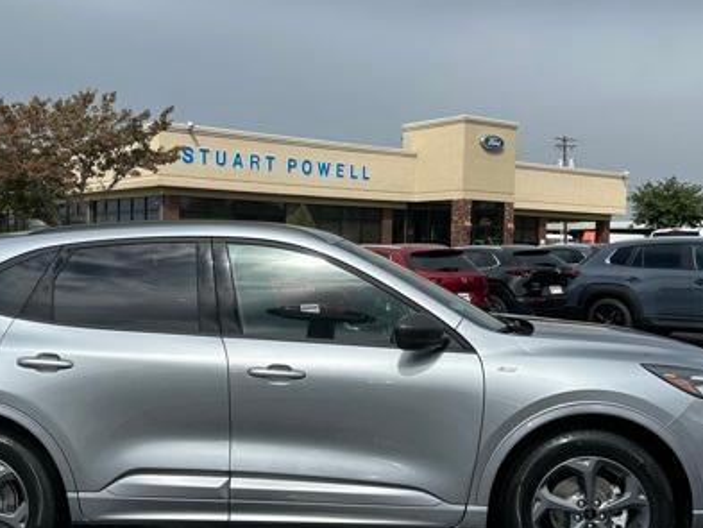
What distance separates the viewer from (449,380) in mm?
4342

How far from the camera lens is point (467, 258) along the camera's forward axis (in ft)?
55.5

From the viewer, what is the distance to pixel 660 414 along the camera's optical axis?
4.38 metres

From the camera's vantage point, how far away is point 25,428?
14.3 feet

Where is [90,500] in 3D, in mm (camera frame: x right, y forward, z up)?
(-1213, 4369, -1098)

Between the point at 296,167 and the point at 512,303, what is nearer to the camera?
the point at 512,303

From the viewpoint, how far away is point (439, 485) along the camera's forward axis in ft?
14.2

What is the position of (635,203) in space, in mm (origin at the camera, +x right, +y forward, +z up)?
(17813, 61640, 3811)

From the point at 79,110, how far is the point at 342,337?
2940 centimetres

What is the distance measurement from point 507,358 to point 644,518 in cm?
95

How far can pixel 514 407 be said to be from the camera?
434cm

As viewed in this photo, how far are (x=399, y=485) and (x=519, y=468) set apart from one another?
555mm

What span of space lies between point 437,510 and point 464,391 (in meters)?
0.56

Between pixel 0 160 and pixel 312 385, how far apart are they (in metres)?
29.8

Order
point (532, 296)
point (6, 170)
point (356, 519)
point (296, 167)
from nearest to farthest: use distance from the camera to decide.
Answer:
1. point (356, 519)
2. point (532, 296)
3. point (6, 170)
4. point (296, 167)

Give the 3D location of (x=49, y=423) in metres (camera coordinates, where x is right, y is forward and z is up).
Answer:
(-1.40, 4.35, -0.74)

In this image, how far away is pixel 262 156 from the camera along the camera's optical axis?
36.5 meters

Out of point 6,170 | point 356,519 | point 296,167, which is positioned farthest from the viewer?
point 296,167

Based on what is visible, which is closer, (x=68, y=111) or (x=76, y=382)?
(x=76, y=382)

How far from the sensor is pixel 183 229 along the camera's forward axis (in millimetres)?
4730

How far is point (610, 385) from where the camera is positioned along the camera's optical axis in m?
4.38

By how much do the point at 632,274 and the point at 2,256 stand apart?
1161 centimetres

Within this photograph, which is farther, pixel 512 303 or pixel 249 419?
pixel 512 303
